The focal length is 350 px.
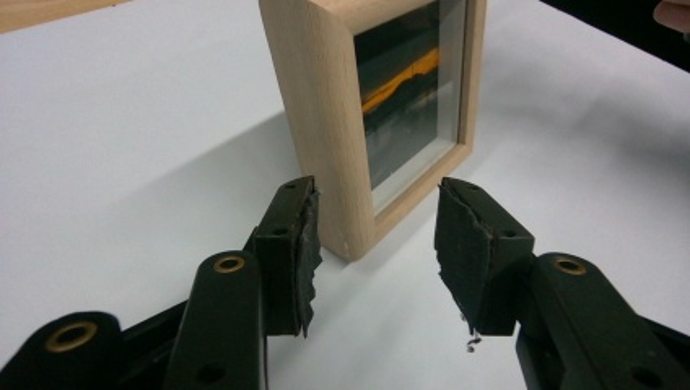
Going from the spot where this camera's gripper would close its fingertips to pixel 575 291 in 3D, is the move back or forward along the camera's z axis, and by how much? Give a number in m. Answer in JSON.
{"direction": "back", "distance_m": 0.053}

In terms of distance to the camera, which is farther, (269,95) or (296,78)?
(269,95)

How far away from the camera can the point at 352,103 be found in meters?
0.133

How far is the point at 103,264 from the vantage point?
0.553ft

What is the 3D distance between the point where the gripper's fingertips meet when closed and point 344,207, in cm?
4.5

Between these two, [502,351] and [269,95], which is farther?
[269,95]

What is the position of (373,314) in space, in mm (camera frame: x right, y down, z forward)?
(14, 59, 174)

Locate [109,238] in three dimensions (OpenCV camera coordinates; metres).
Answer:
(-0.119, 0.022, 0.177)

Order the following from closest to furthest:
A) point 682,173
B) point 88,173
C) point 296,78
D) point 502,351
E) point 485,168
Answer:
point 296,78 → point 502,351 → point 88,173 → point 485,168 → point 682,173

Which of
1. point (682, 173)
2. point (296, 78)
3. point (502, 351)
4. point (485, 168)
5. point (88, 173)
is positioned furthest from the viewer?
point (682, 173)

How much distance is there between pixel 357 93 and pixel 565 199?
0.612 feet

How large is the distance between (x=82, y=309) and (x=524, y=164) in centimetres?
27.5

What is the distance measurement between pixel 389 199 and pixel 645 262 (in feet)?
0.561

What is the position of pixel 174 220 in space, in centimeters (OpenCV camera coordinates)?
(-9.1, 1.3, 18.7)

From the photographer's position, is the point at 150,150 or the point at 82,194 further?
the point at 150,150

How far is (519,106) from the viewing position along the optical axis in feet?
0.972

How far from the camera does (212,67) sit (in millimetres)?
265

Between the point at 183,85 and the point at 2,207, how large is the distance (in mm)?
125

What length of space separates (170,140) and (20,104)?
0.311 ft

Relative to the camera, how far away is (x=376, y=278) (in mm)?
186

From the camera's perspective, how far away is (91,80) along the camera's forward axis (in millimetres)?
238

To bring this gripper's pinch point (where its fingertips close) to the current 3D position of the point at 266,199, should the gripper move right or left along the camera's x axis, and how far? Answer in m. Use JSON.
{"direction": "left", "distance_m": 0.055}

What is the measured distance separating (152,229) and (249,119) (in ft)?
0.316

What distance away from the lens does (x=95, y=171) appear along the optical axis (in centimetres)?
19.8

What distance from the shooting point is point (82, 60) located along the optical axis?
0.813ft

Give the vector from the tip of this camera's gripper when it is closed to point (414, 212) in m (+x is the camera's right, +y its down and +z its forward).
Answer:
(0.032, 0.003, 0.101)

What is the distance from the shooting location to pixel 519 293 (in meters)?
0.072
